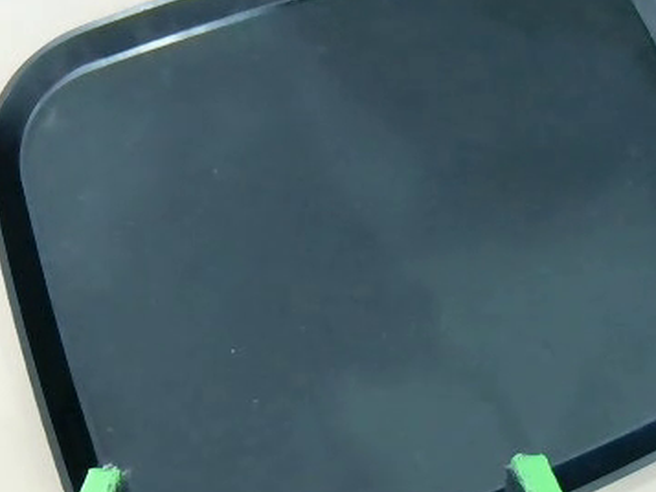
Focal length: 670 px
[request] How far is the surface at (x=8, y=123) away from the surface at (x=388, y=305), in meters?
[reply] around 0.187 m
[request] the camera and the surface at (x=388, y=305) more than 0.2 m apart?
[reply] yes
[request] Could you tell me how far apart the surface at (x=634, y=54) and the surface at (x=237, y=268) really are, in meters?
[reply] around 0.224 m
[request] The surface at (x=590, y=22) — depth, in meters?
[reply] around 0.308 m
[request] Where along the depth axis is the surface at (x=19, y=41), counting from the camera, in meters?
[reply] around 0.294 m
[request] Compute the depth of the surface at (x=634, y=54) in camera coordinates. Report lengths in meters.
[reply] around 0.306 m
